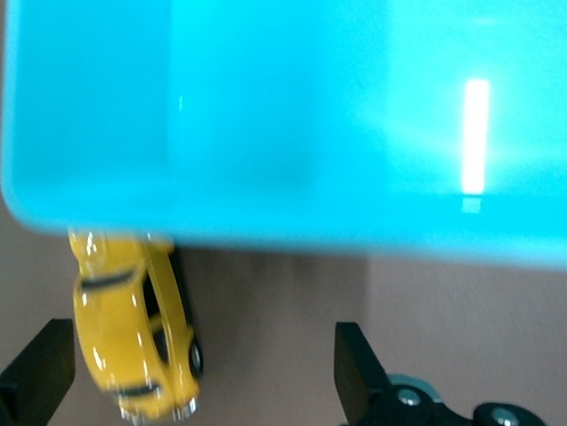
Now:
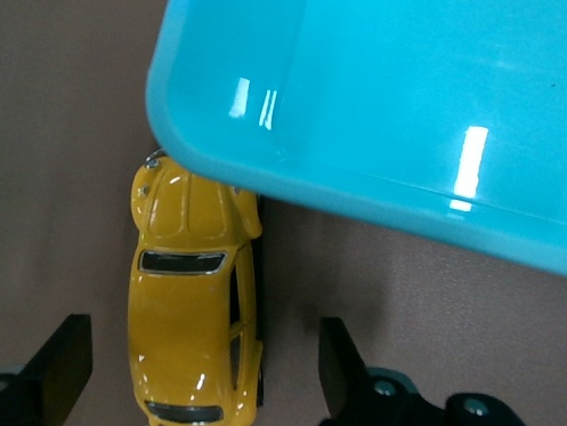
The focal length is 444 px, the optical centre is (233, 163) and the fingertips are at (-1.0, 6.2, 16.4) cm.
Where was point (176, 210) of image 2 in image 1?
[99, 241]
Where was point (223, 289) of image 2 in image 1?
[136, 296]
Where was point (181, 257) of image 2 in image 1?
[106, 277]
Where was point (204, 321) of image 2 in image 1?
[126, 322]
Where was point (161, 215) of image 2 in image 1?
[88, 248]
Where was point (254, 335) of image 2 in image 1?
[184, 322]
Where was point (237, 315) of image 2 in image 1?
[158, 312]
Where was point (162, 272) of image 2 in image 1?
[95, 291]
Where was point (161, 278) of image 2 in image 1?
[94, 295]
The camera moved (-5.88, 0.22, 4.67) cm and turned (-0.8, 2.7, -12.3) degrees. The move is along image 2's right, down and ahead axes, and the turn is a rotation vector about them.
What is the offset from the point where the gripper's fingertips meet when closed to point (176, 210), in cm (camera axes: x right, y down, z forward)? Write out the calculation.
Match in image 1: (99, 241)
Lens distortion: small
With the camera's turn undone = (99, 241) rotated by (0.8, -2.7, 12.3) degrees = (63, 203)
Shift in x = 63 - 176 = -113 px
Pixels from centre = 63 - 233 = -170 px
Depth = (focal length * move right - pixels from centre * move ahead) / shift = (444 * (-5.88) - (-170) * 4.67) / (-113) = (-2610.72 - (-793.9)) / (-113) = -1816.82 / (-113) = 16.1 cm
Right of the camera = (x - centre x) * depth / focal length = (176 - 233) * 16.1 / 444 = -2.1 cm
Down from the camera = (y - centre y) * depth / focal length = (210 - 163) * 16.1 / 444 = 1.7 cm
Offset = (right, down, depth) - fingertips = (-2.1, 1.7, 16.1) - (-1.0, 6.2, 16.4) = (-1.1, -4.5, -0.3) cm
Between the fingers? no
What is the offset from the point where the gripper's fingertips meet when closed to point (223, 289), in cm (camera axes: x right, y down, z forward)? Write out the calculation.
Match in image 1: (136, 296)
Lens distortion: small
With the camera's turn undone = (136, 296) rotated by (0.8, -2.7, 12.3) degrees = (89, 265)
Shift in x = 89 - 223 = -134 px
Pixels from centre = 89 - 233 = -144 px
Depth = (focal length * move right - pixels from centre * move ahead) / shift = (444 * (-5.88) - (-144) * 4.67) / (-134) = (-2610.72 - (-672.48)) / (-134) = -1938.24 / (-134) = 14.5 cm
Right of the camera = (x - centre x) * depth / focal length = (223 - 233) * 14.5 / 444 = -0.3 cm
Down from the camera = (y - centre y) * depth / focal length = (289 - 163) * 14.5 / 444 = 4.1 cm
Offset = (right, down, depth) - fingertips = (-0.3, 4.1, 14.5) - (-1.0, 6.2, 16.4) = (0.7, -2.1, -1.9) cm
Between the fingers? no
